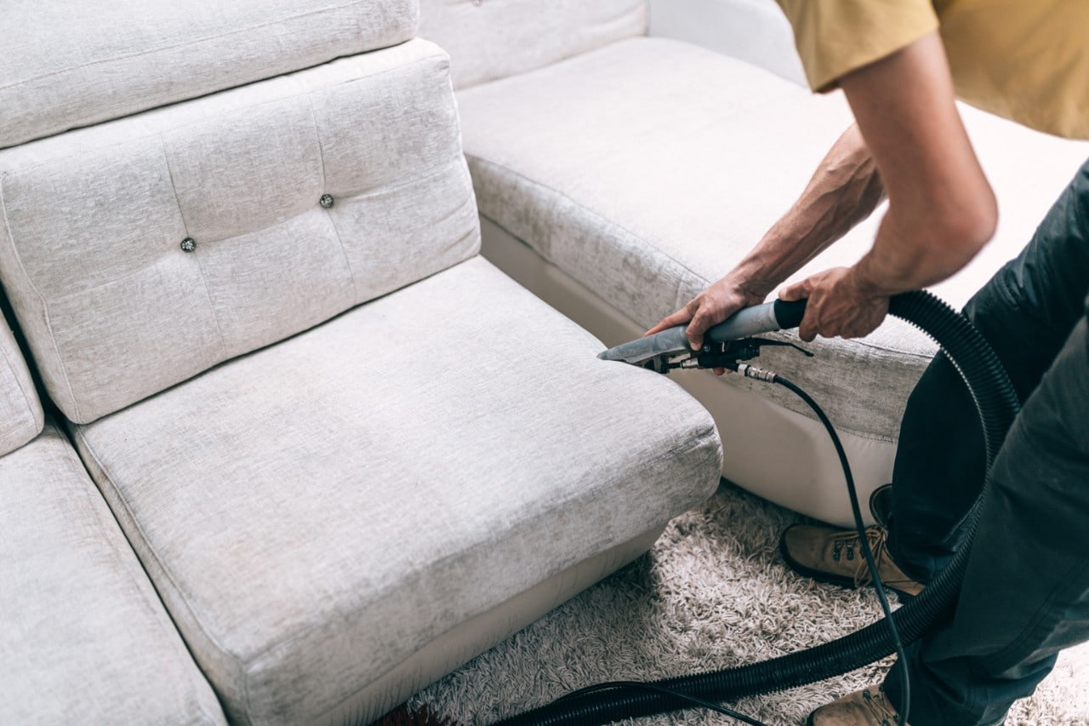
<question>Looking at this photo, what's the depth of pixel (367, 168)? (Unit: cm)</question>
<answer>202 centimeters.</answer>
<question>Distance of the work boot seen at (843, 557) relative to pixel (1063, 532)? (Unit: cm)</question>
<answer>56 centimeters.</answer>
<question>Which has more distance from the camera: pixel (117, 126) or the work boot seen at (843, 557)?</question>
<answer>The work boot seen at (843, 557).</answer>
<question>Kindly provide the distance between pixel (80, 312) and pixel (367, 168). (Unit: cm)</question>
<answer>47 centimeters.</answer>
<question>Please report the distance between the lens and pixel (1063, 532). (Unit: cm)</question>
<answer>158 centimeters.</answer>
